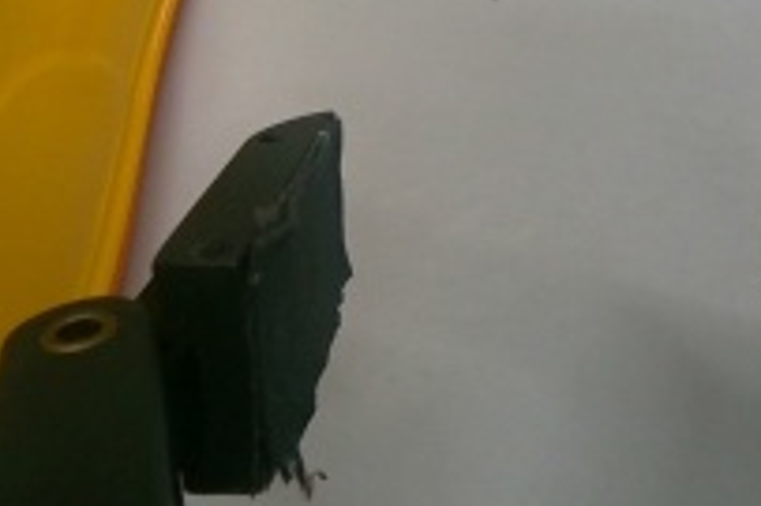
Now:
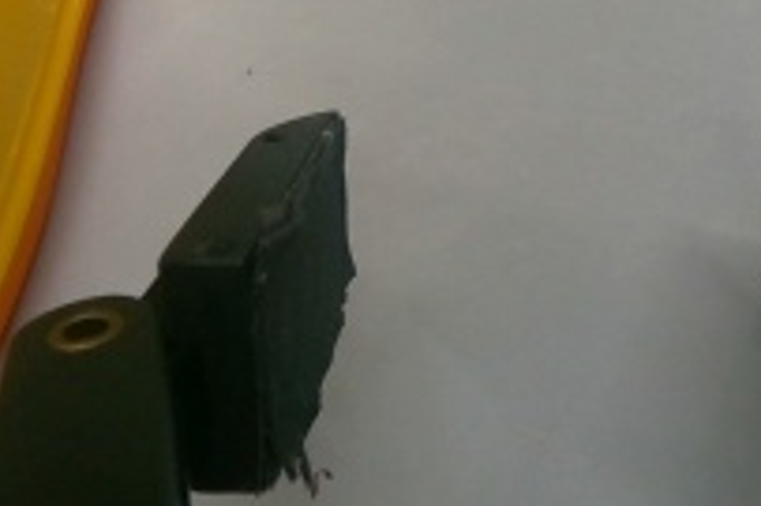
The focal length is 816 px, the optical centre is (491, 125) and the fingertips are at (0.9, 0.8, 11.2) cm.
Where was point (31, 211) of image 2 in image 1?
[116, 272]
